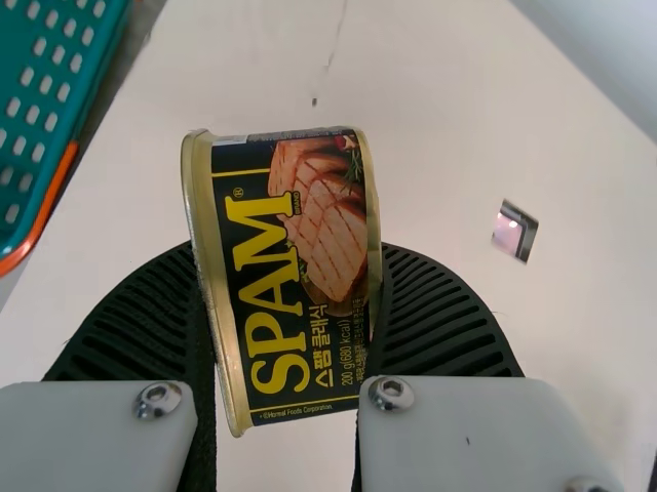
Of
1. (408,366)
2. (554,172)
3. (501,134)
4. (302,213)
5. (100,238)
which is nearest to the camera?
(408,366)

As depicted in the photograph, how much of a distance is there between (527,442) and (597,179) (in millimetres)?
539

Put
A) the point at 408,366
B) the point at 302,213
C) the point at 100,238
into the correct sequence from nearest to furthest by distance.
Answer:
the point at 408,366
the point at 302,213
the point at 100,238

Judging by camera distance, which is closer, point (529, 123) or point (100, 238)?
point (100, 238)

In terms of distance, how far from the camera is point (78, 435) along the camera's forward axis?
0.06 m

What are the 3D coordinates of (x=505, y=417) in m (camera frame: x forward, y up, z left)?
(0.064, -0.029, -0.028)

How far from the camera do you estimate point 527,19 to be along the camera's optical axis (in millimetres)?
443

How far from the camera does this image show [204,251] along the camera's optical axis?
0.331 feet

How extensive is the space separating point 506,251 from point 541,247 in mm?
55

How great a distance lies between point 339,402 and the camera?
11.7cm

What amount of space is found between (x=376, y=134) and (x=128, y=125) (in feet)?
0.66

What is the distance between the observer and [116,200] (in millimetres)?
273

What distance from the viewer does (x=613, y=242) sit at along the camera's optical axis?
0.51m

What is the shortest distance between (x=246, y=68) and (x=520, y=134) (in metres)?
0.30

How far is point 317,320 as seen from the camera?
0.11 metres

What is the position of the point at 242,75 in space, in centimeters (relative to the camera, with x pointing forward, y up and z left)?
(30.9, 12.7, 6.7)

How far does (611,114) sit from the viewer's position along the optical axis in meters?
0.51

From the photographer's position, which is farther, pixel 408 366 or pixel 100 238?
pixel 100 238

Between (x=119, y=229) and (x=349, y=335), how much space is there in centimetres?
22.4

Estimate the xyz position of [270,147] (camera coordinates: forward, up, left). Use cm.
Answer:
(10.2, 2.4, 1.5)

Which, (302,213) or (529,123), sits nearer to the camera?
(302,213)

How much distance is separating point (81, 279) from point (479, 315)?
0.26 metres

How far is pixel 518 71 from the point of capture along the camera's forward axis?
0.43 metres
